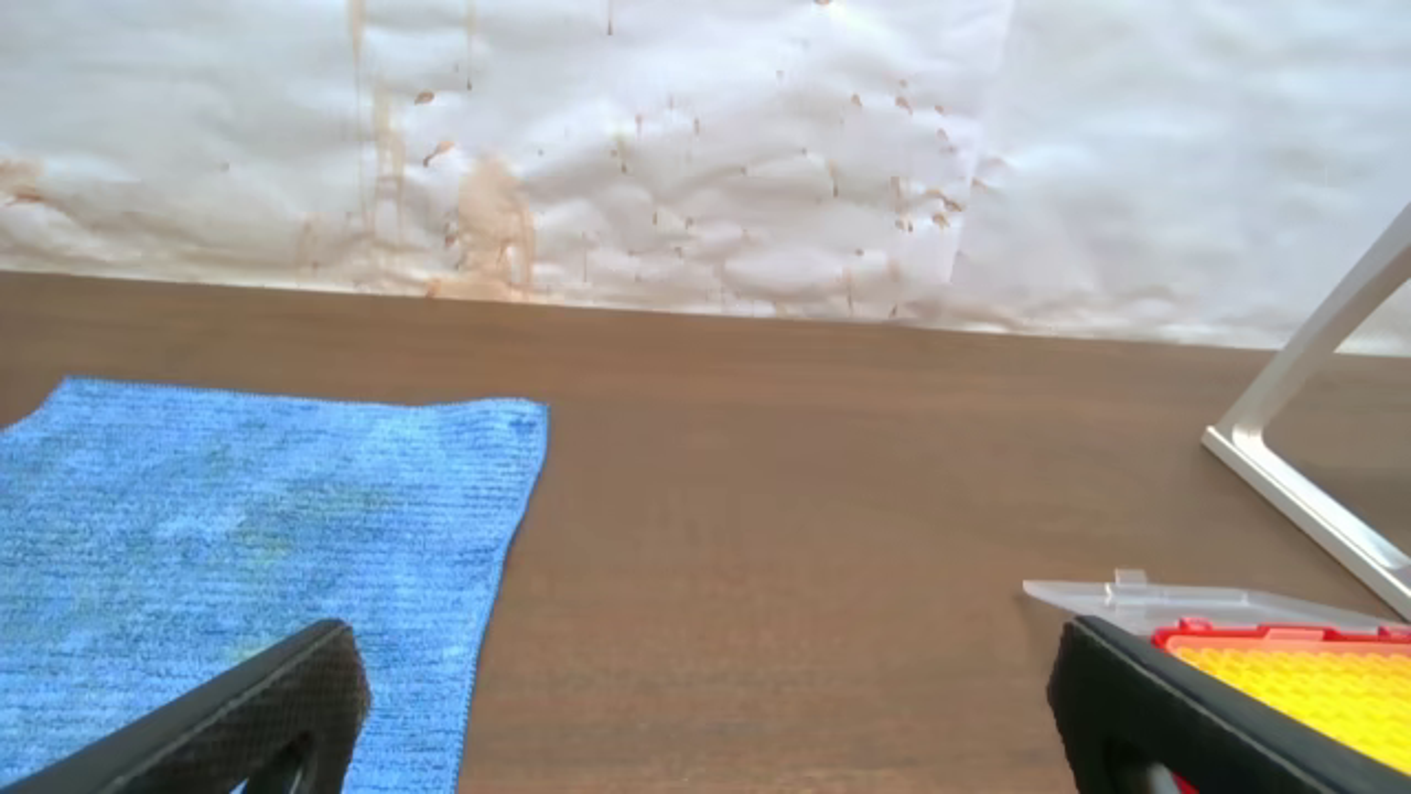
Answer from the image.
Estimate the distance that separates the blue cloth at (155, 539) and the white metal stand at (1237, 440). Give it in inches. 25.0 inches
